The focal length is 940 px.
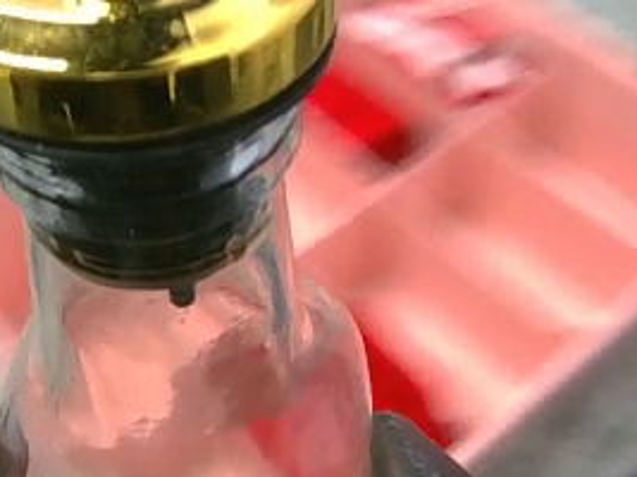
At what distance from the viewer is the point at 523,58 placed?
19.28 inches

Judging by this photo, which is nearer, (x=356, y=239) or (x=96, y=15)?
(x=96, y=15)

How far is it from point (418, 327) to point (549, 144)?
4.87 inches

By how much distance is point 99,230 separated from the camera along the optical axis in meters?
0.088

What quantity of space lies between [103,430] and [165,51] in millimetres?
59

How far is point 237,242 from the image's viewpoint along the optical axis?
96 mm

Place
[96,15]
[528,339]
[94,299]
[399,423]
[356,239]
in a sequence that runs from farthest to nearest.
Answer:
[356,239] → [528,339] → [399,423] → [94,299] → [96,15]

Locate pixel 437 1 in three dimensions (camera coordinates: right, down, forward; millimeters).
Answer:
(61, -124, 516)

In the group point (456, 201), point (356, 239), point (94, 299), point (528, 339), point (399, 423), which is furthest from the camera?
point (456, 201)

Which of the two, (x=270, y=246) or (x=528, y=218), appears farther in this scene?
(x=528, y=218)

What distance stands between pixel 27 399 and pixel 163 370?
2.5 cm

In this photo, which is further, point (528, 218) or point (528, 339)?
point (528, 218)

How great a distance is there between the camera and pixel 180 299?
3.92 inches

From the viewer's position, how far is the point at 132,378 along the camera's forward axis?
0.109 metres

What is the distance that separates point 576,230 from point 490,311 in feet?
0.197

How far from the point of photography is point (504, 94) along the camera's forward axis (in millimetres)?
478

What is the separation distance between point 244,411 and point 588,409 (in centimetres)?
35.7

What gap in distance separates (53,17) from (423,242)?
0.365 meters

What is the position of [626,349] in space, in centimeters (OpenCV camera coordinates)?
(14.5, 5.4, 46.0)

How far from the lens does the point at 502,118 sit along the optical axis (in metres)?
0.469

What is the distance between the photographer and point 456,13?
0.508 metres

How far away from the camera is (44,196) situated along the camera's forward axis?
84mm

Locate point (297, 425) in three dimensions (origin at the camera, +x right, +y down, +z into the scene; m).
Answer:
(-0.003, 0.024, 0.121)
